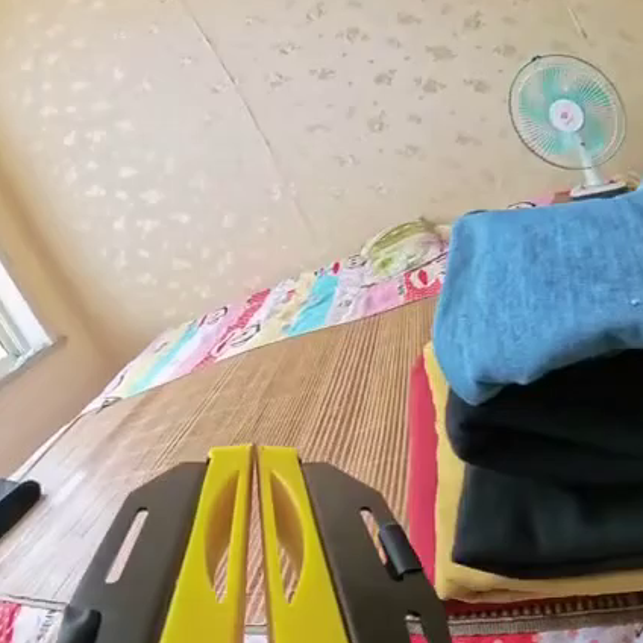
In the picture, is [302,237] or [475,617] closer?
[475,617]

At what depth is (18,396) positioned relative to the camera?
1.793 metres

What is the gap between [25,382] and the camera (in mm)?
1857

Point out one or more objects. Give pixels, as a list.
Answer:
- small fan (566,109)

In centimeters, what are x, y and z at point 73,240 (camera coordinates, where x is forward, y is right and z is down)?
(220.9, -135.9, -54.2)

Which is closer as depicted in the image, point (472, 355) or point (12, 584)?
point (472, 355)

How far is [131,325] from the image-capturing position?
7.652 ft

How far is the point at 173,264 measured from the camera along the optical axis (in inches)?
85.14

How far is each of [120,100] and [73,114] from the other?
0.302 m

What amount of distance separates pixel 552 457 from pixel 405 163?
1.740 metres

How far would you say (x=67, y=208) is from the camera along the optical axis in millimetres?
2151

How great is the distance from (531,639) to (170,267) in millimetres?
2204

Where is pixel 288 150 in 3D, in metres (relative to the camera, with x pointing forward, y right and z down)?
(1.886, -0.120, -0.760)

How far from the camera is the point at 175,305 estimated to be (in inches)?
87.96

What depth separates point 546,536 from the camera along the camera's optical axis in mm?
255

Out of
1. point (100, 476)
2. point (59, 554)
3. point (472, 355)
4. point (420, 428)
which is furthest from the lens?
point (100, 476)

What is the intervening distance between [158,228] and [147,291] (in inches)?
14.28

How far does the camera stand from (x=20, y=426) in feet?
5.666
